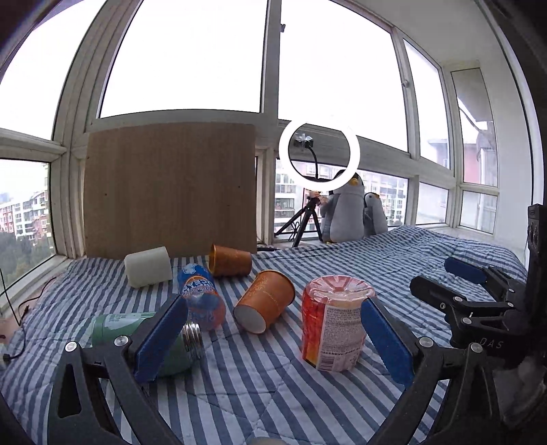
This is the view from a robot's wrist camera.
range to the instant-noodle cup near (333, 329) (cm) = 18.5
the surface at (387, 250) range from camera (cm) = 65.8
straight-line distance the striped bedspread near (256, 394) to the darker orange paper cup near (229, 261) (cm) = 28.5
